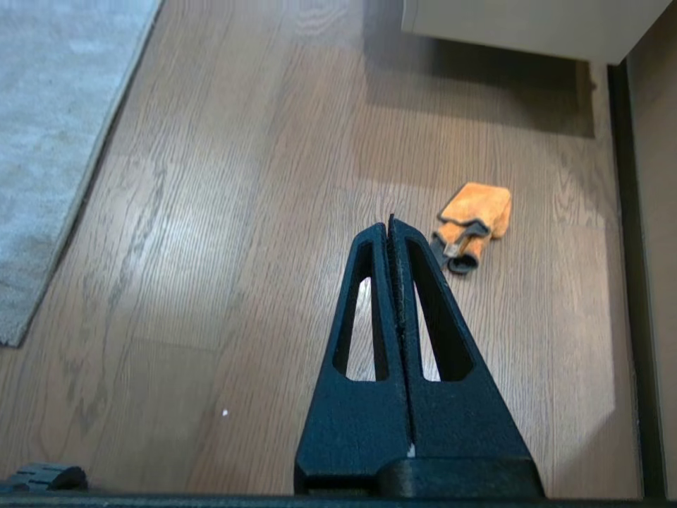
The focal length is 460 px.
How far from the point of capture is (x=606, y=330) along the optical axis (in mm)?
708

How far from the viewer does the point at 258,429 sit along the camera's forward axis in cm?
63.1

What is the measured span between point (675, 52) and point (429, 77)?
0.403 metres

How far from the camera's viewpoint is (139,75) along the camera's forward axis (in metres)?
0.832

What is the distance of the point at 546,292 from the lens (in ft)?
2.380

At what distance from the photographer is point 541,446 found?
2.089ft

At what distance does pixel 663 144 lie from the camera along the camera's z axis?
0.697m

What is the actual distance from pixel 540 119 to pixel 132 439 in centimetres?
87.6

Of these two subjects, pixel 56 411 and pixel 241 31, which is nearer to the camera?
pixel 56 411

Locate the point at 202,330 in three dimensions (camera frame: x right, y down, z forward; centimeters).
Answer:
(-20.4, 11.3, 67.6)

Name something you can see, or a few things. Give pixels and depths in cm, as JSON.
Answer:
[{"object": "cloth", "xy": [473, 222], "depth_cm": 70.9}, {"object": "bare floor", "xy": [251, 212], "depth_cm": 74.7}]

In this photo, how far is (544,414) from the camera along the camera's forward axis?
2.149 feet

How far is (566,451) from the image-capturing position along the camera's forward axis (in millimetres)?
636

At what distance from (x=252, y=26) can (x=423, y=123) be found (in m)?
0.390

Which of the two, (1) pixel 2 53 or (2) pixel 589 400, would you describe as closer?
(2) pixel 589 400

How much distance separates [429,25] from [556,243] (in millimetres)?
425

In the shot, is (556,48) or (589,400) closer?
(589,400)

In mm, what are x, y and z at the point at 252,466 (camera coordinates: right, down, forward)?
(-119, 289, 615)
